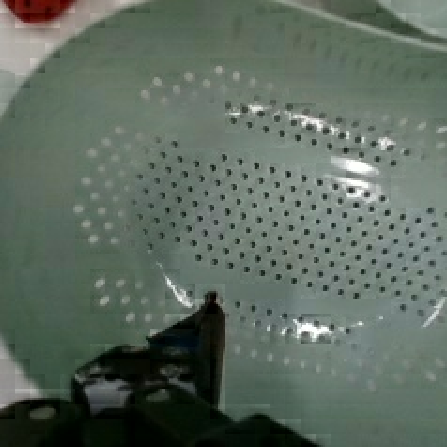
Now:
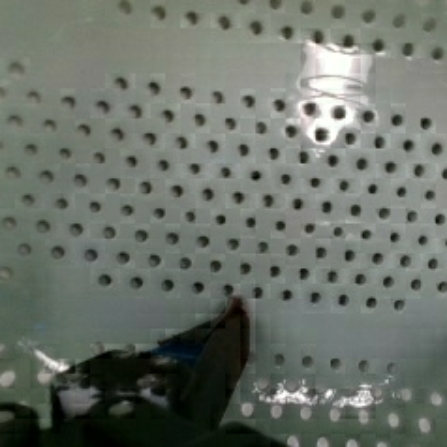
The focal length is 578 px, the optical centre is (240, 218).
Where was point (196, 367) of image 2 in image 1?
on the gripper
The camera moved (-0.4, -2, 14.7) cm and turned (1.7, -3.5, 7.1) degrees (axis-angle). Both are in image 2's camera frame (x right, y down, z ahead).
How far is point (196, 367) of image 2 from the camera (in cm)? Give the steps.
Match in image 1: it moves with the camera, so can't triangulate
Depth by eye ≈ 11.8 cm
